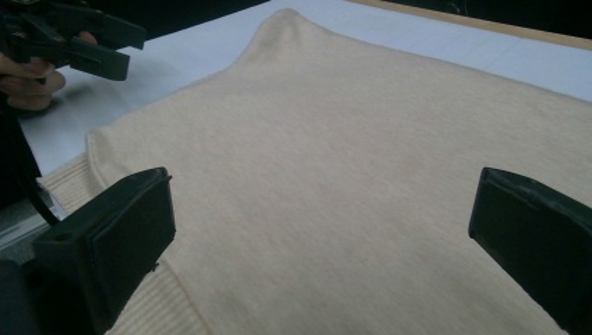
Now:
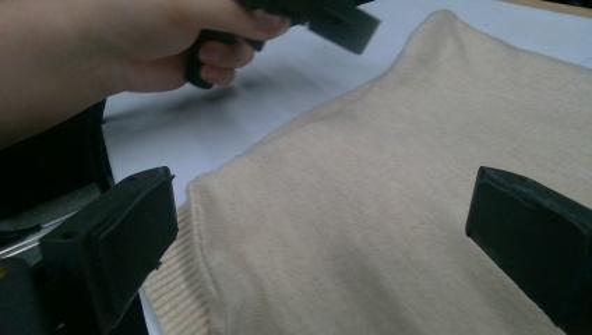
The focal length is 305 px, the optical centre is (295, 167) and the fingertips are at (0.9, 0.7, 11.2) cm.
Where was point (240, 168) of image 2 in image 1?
[132, 121]
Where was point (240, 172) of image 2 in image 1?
[132, 123]
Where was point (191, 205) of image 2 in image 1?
[91, 148]
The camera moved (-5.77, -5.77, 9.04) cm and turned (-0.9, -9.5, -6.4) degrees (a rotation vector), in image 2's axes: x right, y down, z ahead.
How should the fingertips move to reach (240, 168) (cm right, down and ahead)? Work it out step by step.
Match in image 1: (132, 121)
Lens distortion: small
With the camera's turn undone = (132, 121) rotated by (0.9, 9.5, 6.4) degrees = (198, 105)
Disparity in y = 105 - 168 = -63 px
Pixels from centre = 105 - 167 = -62 px
Depth = (focal length * move down - pixels from centre * move ahead) / disparity = (305 * (-5.77) - (-62) * 9.04) / (-63) = (-1759.85 - (-560.48)) / (-63) = -1199.37 / (-63) = 19.0 cm
Right of the camera = (x - centre x) * depth / focal length = (240 - 295) * 19.0 / 305 = -3.4 cm
Down from the camera = (y - centre y) * depth / focal length = (168 - 167) * 19.0 / 305 = 0.1 cm
Offset = (right, down, depth) - fingertips = (-3.4, 0.1, 19.0) - (0.9, 0.7, 11.2) = (-4.3, -0.6, 7.8) cm
Between the fingers? no
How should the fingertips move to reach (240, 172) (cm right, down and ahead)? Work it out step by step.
Match in image 1: (132, 123)
Lens distortion: small
With the camera's turn undone = (132, 123) rotated by (0.9, 9.5, 6.4) degrees = (197, 107)
Disparity in y = 107 - 172 = -65 px
Pixels from centre = 107 - 167 = -60 px
Depth = (focal length * move down - pixels from centre * move ahead) / disparity = (305 * (-5.77) - (-60) * 9.04) / (-65) = (-1759.85 - (-542.4)) / (-65) = -1217.45 / (-65) = 18.7 cm
Right of the camera = (x - centre x) * depth / focal length = (240 - 295) * 18.7 / 305 = -3.4 cm
Down from the camera = (y - centre y) * depth / focal length = (172 - 167) * 18.7 / 305 = 0.3 cm
Offset = (right, down, depth) - fingertips = (-3.4, 0.3, 18.7) - (0.9, 0.7, 11.2) = (-4.3, -0.4, 7.5) cm
Between the fingers? no
